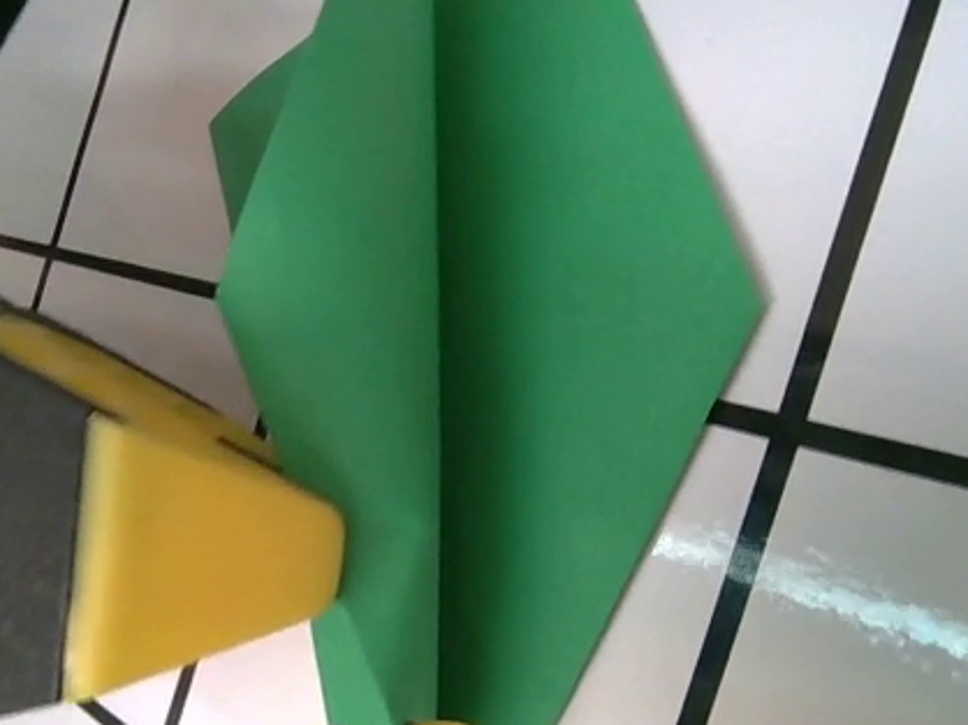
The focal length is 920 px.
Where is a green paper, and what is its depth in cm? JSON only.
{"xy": [489, 304], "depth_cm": 16.2}
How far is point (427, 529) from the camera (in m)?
0.142
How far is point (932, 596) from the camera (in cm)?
11.4
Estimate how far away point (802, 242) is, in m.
0.131
